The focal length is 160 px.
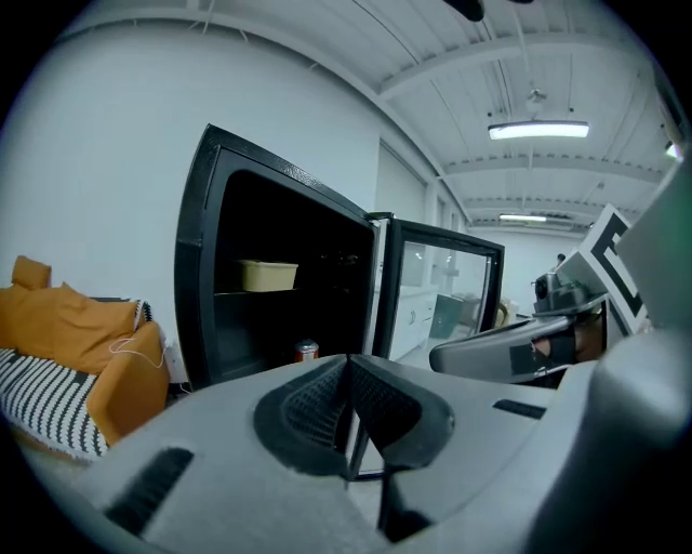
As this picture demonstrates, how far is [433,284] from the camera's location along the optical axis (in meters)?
0.402

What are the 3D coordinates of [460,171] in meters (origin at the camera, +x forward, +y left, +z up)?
(2.237, -2.000, 1.842)

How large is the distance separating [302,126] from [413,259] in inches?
50.17

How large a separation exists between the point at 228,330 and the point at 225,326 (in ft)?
0.052

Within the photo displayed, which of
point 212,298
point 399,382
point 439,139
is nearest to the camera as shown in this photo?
point 399,382

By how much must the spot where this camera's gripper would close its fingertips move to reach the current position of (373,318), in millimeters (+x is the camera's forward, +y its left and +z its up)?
(284, -60, -52)

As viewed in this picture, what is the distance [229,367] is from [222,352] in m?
0.056

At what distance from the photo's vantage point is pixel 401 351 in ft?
1.324

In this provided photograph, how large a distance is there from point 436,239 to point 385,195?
175.6 centimetres

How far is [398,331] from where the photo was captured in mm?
396

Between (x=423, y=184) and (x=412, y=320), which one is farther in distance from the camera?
(x=423, y=184)

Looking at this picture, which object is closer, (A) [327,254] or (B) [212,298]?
(B) [212,298]

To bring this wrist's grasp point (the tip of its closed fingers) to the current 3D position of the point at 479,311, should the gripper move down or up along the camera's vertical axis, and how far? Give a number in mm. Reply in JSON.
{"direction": "down", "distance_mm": 53}

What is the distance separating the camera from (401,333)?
399 millimetres

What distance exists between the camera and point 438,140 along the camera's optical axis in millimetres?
1835

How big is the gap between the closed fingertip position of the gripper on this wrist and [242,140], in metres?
0.214

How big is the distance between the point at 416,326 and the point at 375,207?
160.4 cm

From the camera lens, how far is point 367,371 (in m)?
0.084

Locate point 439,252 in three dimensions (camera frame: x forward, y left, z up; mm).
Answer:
(393, -245, 62)

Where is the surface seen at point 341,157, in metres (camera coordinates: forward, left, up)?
(1.185, 0.042, 0.989)

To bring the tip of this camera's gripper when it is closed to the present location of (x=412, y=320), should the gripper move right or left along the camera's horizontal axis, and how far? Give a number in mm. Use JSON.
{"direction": "right", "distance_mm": 166}

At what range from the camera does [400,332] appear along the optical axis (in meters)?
0.398

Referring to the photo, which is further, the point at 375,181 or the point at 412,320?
the point at 375,181

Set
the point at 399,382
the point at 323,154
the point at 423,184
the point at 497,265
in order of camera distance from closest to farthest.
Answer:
the point at 399,382
the point at 497,265
the point at 323,154
the point at 423,184

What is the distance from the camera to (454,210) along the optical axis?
3265 millimetres

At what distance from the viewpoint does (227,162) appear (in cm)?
11.1

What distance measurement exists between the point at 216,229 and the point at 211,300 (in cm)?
6.3
